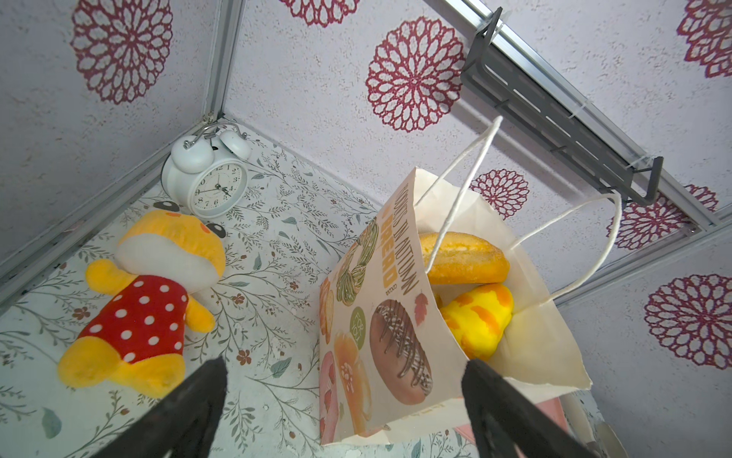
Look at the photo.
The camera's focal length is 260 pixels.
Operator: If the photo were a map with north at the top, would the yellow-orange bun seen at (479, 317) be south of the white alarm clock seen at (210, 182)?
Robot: yes
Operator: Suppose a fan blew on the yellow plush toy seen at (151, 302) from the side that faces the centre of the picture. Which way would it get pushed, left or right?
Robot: left
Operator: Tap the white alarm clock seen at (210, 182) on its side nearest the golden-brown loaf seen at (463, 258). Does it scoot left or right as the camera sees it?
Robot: left
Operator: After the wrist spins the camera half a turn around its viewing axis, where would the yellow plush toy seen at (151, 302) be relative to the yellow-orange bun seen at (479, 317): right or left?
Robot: right
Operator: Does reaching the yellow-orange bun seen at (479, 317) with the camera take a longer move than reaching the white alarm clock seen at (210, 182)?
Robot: no
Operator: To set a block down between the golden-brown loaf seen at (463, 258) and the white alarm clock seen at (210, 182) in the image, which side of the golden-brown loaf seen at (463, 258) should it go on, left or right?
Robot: left
